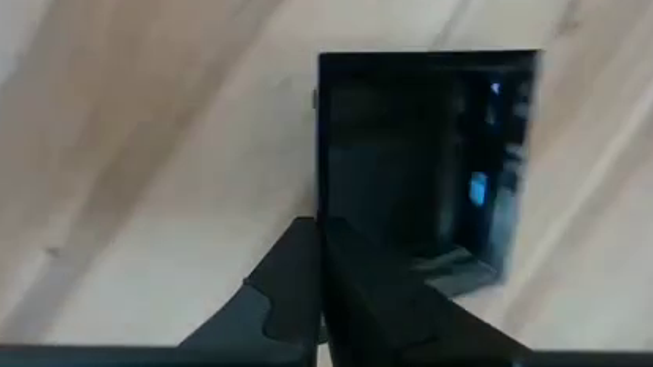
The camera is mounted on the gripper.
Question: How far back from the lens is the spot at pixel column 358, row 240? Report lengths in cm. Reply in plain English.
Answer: The depth is 9.5 centimetres.

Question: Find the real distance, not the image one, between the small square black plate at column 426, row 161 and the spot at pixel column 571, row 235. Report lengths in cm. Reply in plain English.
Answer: I get 6.6 centimetres.

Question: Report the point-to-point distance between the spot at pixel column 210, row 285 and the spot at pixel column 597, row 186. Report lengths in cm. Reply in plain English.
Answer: The distance is about 12.5 centimetres.

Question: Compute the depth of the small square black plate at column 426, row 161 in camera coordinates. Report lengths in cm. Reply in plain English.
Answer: Depth: 13.7 centimetres.

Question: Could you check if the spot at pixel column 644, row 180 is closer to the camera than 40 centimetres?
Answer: yes

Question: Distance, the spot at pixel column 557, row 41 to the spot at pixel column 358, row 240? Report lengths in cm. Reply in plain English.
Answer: About 9.0 centimetres, straight-line.

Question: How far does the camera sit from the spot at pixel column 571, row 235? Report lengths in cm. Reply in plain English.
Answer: About 17.1 centimetres from the camera.

